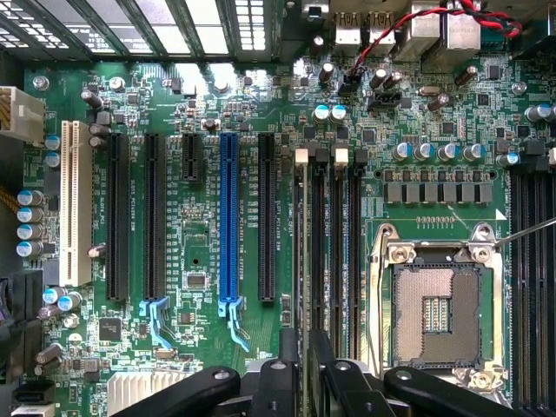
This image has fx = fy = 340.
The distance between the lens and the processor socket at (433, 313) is 19.2 centimeters.
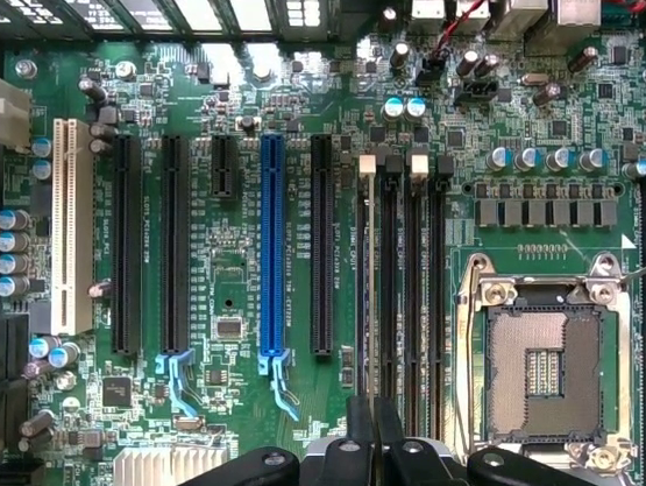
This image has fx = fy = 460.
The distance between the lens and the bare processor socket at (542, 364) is 19.4 centimeters.
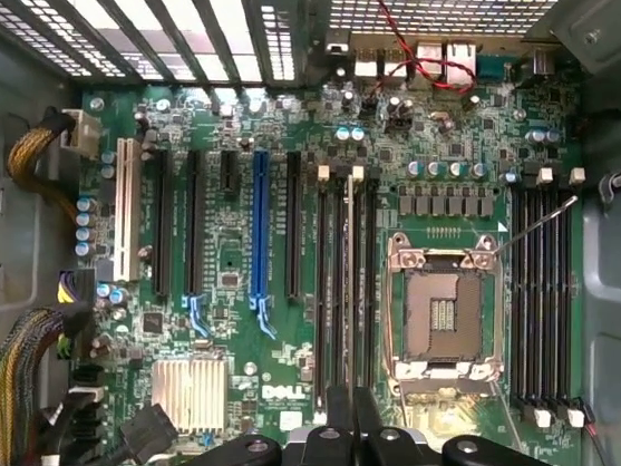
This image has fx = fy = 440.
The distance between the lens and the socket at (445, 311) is 27.8 centimeters.
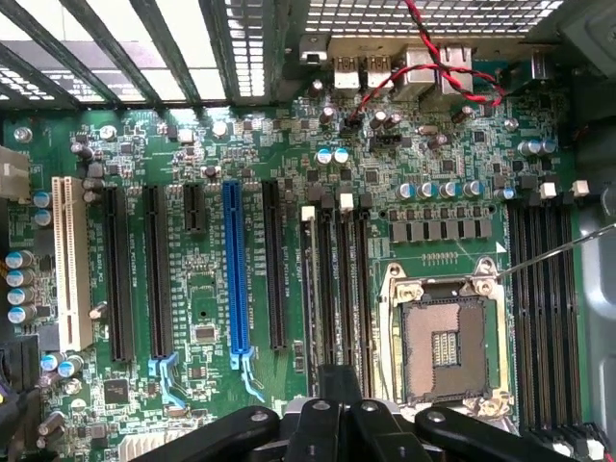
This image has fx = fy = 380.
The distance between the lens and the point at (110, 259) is 19.2 centimeters.
